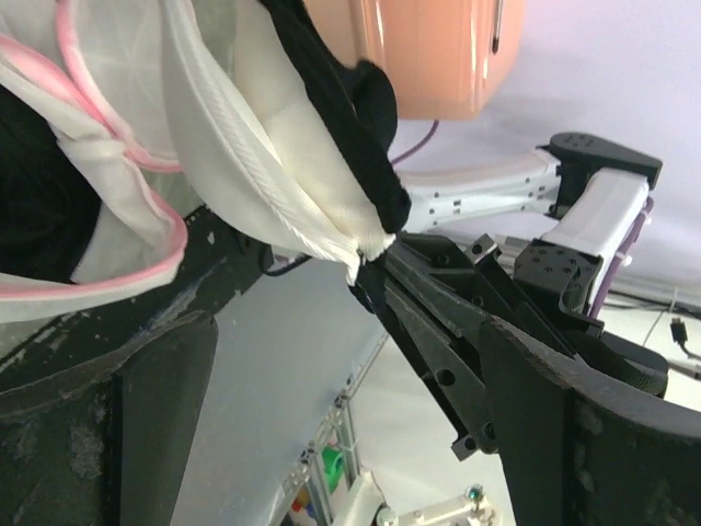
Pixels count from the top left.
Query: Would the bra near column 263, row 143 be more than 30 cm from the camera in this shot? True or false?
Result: false
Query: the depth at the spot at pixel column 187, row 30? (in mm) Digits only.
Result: 150
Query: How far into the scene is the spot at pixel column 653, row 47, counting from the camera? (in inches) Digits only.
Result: 21.6
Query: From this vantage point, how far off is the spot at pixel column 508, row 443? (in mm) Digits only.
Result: 115
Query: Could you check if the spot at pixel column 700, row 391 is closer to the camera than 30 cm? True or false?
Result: false
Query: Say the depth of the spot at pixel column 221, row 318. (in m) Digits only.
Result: 0.522
